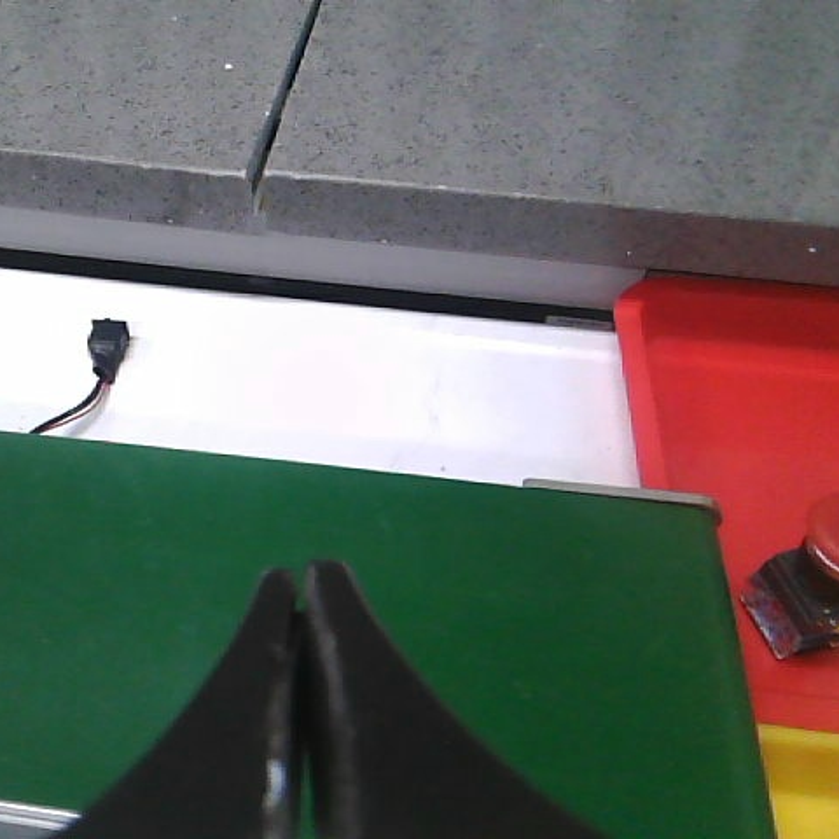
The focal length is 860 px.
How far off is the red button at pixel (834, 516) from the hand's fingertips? About 307 mm.
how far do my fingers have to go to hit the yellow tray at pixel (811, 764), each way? Right: 194 mm / down: 178 mm / forward: 167 mm.
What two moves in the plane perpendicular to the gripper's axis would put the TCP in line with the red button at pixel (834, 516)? Right: 207 mm / down: 92 mm.
